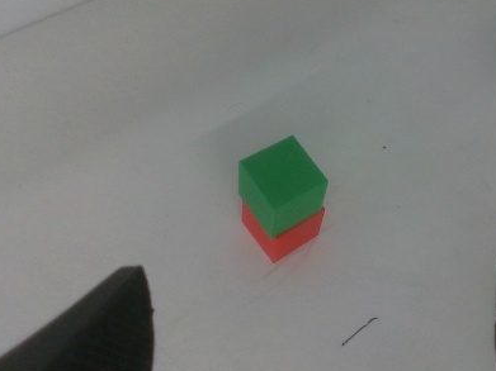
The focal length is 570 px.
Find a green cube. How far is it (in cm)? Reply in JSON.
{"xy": [283, 182], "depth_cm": 43.7}
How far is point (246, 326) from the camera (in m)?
0.47
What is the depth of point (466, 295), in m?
0.51
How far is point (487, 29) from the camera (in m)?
0.73
